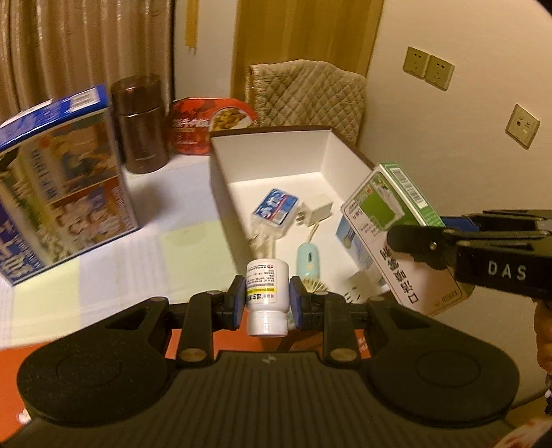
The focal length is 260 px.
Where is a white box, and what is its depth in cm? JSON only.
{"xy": [305, 162], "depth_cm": 52.4}
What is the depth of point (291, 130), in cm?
45.8
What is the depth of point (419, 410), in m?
0.036
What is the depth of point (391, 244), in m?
0.156
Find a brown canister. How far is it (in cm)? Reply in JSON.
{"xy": [138, 108], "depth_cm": 40.6}
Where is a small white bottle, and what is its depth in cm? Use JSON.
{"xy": [267, 277], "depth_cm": 14.1}
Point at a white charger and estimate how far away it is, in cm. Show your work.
Pixel: (315, 209)
Opposite edges: (296, 218), (332, 201)
Span in pixels = √((332 − 296)² + (218 − 201)²) = 40 px
Real span ≈ 6.7 cm
Distance from the camera = focal length × real span / span in pixels = 260 × 6.7 / 40 = 43.5 cm
